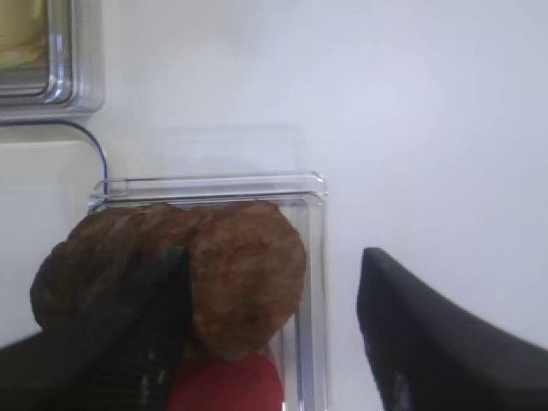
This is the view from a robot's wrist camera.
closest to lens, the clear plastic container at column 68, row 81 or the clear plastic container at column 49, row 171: clear plastic container at column 68, row 81
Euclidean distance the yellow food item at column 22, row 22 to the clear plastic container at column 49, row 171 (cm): 9
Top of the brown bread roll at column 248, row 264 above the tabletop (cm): 6
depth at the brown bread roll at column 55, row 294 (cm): 21
